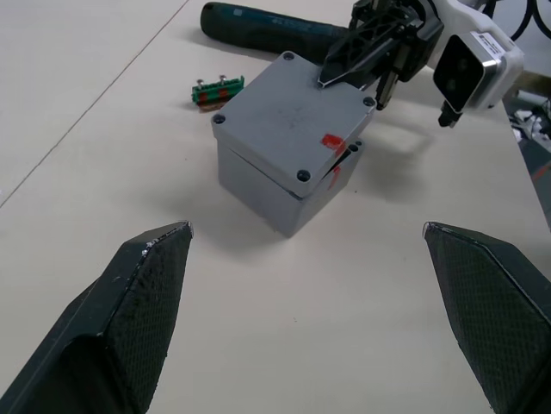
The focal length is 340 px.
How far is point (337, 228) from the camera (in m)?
0.236
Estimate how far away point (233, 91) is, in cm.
30.0
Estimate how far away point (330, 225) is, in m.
0.237
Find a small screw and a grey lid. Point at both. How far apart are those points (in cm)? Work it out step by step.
Small screw: pixel (219, 118), depth ≈ 20.4 cm
Grey lid: pixel (287, 125), depth ≈ 20.0 cm
Offset in the image plane ≈ 4.2 cm
Depth offset = 20.4 - 20.0 = 0.4 cm
Straight-line distance = √(offset in the image plane² + depth offset²) = √(4.2² + 0.4²) = 4.2 cm
